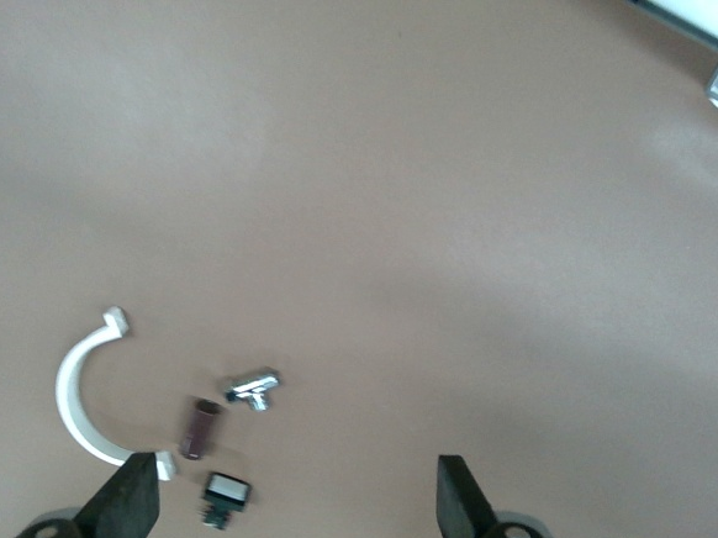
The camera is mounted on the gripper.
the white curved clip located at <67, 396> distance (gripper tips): 45.0 cm
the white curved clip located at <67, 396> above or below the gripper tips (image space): above
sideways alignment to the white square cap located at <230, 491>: left by 10.0 cm
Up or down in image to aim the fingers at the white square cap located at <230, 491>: down
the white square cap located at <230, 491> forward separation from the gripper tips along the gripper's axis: 35.7 cm
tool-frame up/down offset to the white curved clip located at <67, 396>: down by 7.3 cm
